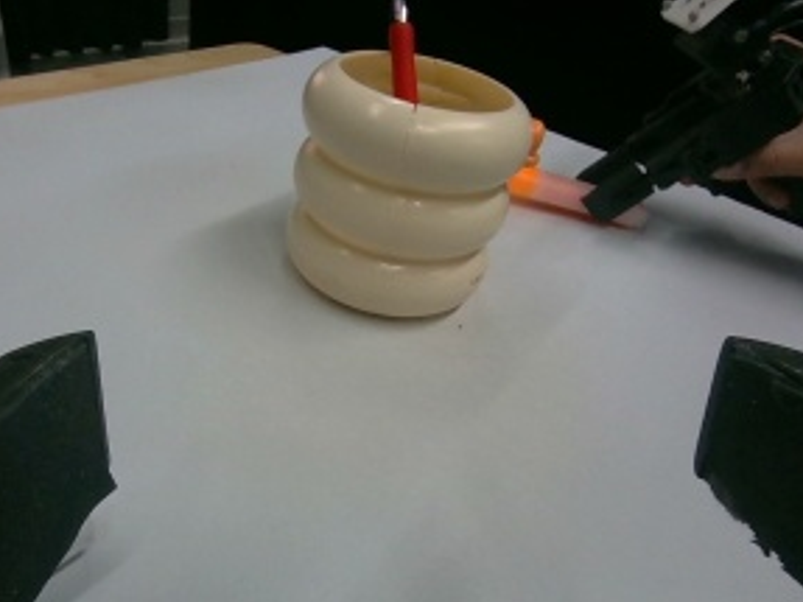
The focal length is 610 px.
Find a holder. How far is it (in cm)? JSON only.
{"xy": [409, 194], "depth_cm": 25.1}
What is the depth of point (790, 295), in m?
0.395
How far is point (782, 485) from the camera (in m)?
0.073
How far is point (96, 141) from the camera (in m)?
0.386
